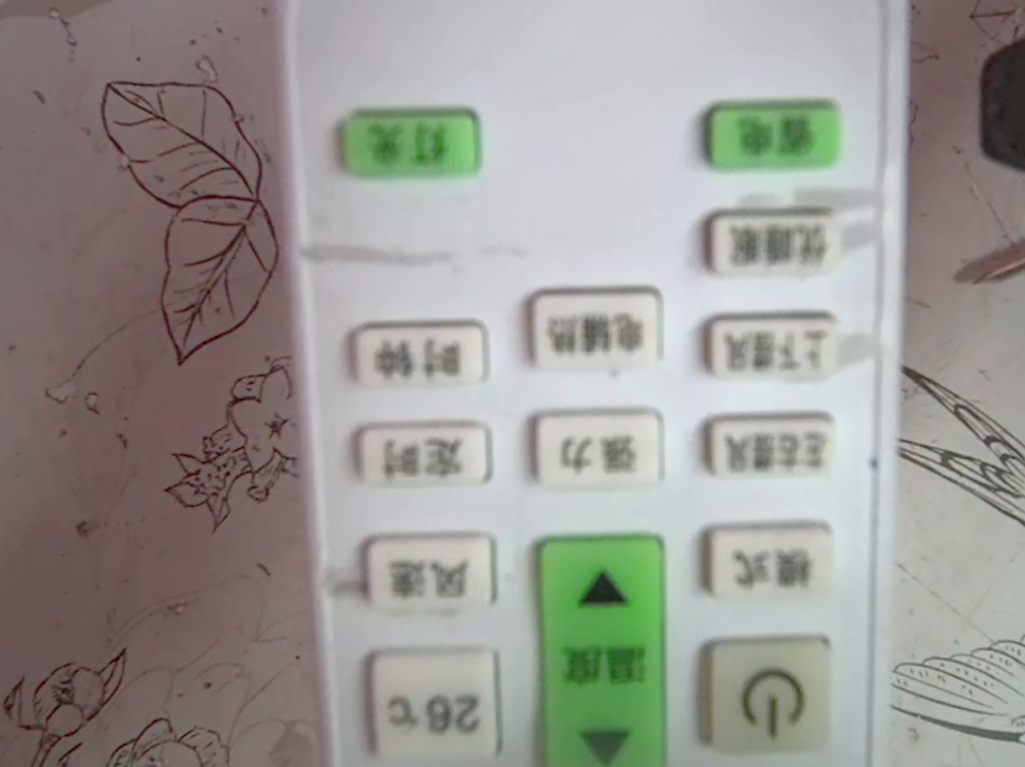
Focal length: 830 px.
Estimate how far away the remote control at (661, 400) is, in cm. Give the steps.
True span: about 5.2 cm
Edges: (303, 400), (897, 400)
Apparent span = 897 - 303 = 594 px
Distance from the camera = focal length * true span / apparent span = 830 * 5.2 / 594 = 7.3 cm
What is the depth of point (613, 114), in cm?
7.0
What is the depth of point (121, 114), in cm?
20.2
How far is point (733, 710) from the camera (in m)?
0.08
